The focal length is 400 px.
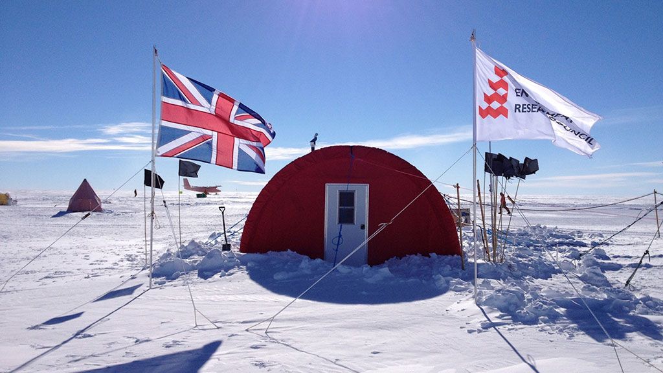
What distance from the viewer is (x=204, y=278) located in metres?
7.91

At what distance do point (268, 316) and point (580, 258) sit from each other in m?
9.43

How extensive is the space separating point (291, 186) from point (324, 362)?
621 centimetres

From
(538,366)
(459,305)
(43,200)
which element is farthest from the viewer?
(43,200)

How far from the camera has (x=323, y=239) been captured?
32.0ft

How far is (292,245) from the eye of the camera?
9.83m

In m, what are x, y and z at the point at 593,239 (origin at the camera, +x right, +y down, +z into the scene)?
(9.85, 2.01, 14.93)

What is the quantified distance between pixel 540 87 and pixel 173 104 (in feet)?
18.6

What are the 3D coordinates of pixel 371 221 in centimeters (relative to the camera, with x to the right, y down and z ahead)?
(98, 85, 978)

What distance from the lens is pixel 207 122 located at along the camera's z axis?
21.7ft

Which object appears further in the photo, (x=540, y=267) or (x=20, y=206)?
(x=20, y=206)

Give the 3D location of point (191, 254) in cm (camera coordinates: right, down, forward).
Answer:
(-344, 169, 980)

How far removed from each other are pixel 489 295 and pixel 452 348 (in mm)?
2029

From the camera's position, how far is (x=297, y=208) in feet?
32.3

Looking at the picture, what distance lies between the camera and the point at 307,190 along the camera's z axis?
983cm

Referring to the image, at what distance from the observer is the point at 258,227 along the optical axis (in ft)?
32.2

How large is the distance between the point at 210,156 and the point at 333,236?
4129mm

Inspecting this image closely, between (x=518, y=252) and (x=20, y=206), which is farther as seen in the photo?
(x=20, y=206)

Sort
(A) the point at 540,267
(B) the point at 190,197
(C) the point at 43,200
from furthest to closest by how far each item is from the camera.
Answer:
1. (B) the point at 190,197
2. (C) the point at 43,200
3. (A) the point at 540,267

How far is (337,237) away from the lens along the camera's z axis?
31.9ft

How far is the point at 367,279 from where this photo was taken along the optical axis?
301 inches

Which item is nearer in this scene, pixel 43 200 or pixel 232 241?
pixel 232 241

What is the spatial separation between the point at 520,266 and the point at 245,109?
701 cm
